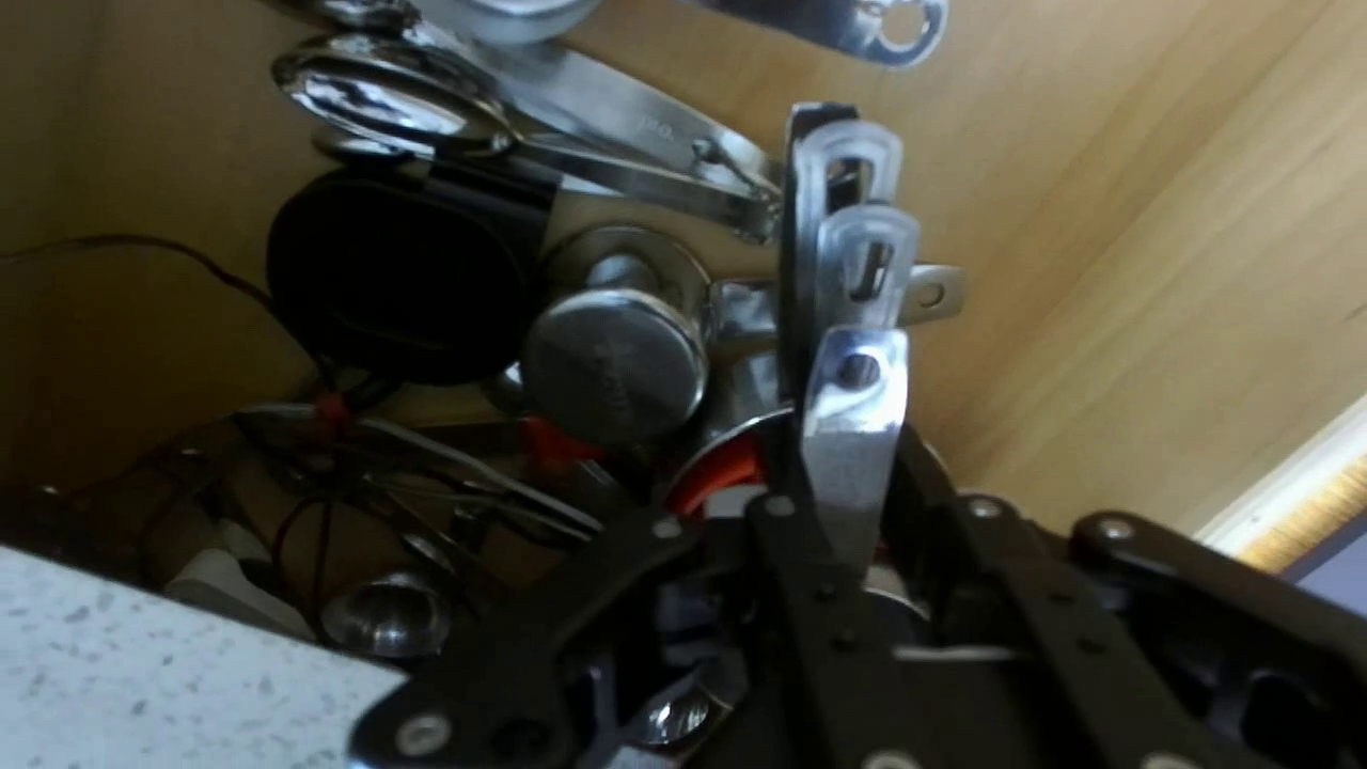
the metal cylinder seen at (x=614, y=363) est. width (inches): 1.6
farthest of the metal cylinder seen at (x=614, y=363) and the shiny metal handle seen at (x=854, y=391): metal cylinder
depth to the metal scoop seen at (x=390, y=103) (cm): 17.2
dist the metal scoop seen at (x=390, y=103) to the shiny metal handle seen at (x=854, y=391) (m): 0.118
